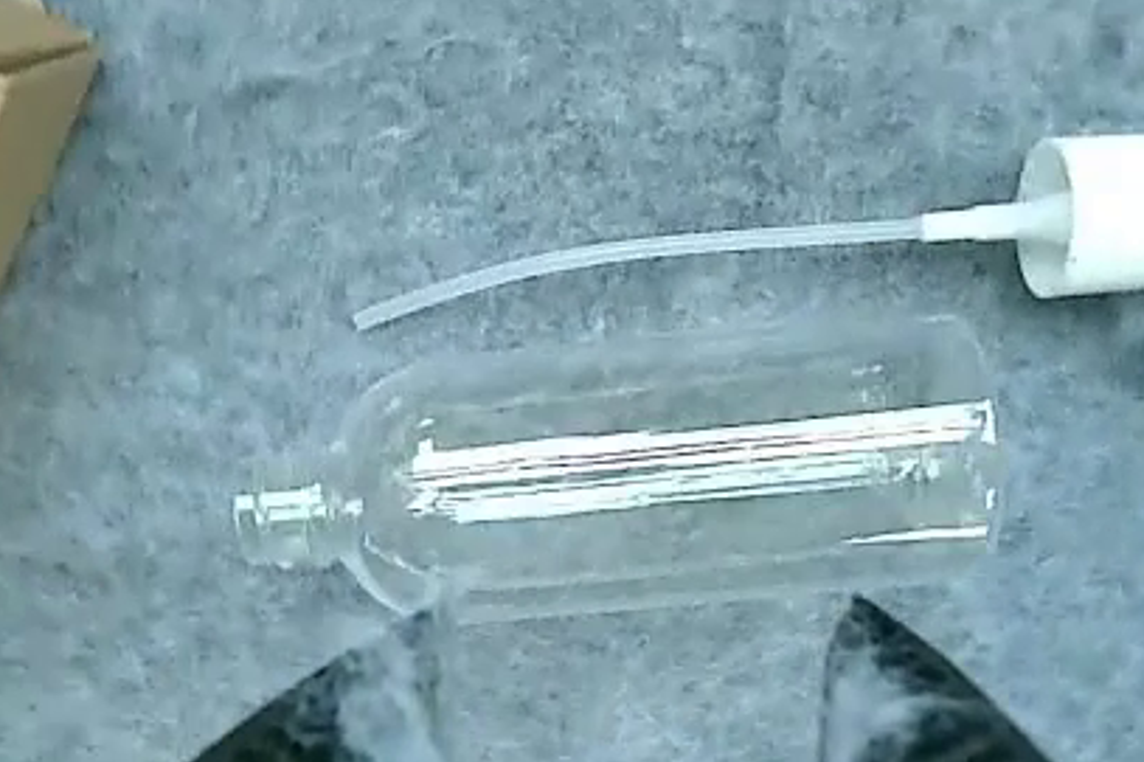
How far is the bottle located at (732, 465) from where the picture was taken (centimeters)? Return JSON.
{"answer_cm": 21.4}
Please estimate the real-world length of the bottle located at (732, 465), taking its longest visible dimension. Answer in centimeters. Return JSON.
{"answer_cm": 13.0}
